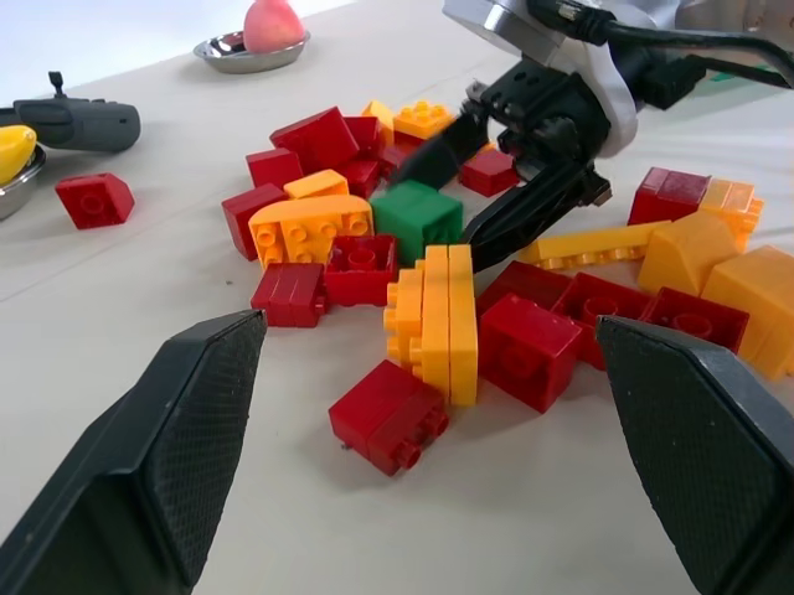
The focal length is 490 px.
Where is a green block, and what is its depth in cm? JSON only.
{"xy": [423, 217], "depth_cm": 24.7}
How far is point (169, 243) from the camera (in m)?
0.322
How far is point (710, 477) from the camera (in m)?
0.066
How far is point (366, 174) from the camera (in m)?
0.324
